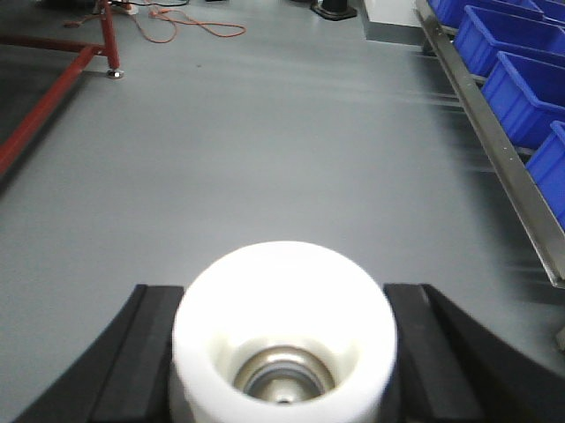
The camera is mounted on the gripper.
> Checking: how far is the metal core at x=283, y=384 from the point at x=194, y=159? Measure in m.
I'd say 1.690m.
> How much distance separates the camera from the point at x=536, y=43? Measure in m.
Close to 1.950m.
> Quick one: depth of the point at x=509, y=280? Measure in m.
1.483m, roughly.
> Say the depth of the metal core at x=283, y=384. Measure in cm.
About 10.9cm.
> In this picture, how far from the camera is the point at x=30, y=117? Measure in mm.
That's 1608mm.
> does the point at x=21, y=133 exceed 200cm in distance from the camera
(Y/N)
N.
